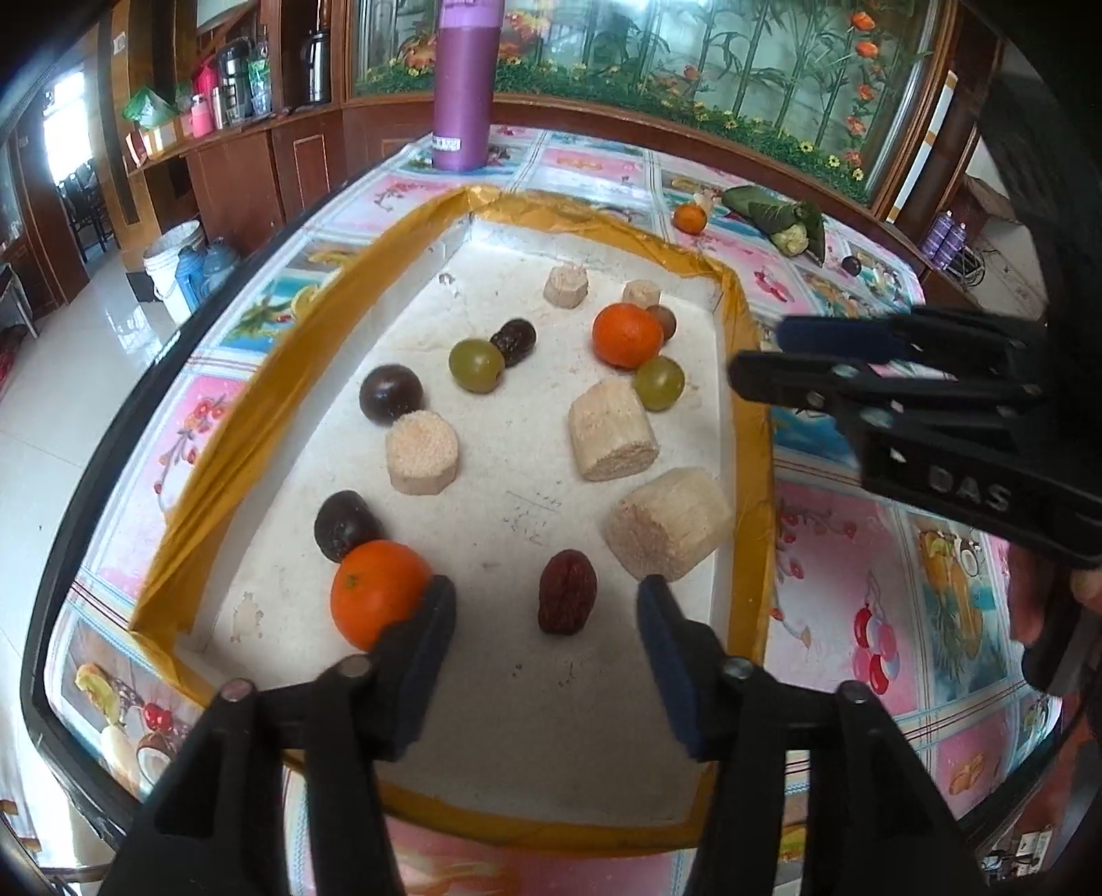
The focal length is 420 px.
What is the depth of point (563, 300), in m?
0.23
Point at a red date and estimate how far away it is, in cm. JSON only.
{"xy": [568, 583], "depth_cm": 13.4}
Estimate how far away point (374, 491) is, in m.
0.16
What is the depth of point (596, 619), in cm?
14.3
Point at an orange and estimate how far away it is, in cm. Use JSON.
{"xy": [380, 579], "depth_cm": 11.5}
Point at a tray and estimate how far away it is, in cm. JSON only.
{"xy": [545, 741], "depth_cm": 11.8}
